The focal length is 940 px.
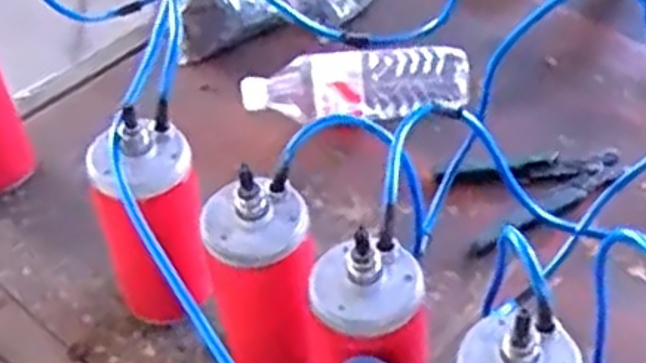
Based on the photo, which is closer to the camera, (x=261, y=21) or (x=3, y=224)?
(x=3, y=224)

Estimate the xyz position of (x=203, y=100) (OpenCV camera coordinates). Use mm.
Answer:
(-124, -86, 996)

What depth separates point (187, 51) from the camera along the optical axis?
102.5 centimetres

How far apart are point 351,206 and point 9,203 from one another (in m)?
0.323

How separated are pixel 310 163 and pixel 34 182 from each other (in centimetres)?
26.3

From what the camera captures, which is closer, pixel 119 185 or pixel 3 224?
pixel 119 185

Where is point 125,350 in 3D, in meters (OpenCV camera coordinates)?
(-0.161, 0.138, 0.779)

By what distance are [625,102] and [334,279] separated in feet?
1.627

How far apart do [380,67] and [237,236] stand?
34.5 centimetres

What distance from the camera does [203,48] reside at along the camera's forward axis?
1.039 metres

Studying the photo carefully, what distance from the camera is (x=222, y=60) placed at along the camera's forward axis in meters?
1.015

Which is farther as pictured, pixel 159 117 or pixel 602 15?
pixel 602 15

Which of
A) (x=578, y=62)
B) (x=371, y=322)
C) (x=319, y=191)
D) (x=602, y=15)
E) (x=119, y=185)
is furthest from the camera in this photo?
(x=602, y=15)

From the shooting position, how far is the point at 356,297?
598 millimetres

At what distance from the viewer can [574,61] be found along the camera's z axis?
3.282 feet

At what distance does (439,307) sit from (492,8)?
430 mm

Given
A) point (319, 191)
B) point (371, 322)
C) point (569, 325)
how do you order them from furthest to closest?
point (319, 191) > point (569, 325) > point (371, 322)

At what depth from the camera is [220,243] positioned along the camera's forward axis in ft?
2.087

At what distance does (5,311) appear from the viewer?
2.686 ft

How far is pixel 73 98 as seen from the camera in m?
1.022

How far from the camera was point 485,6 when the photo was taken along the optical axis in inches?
42.83

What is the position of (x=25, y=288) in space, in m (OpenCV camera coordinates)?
(-0.258, 0.093, 0.839)

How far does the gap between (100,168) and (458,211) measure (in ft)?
1.120
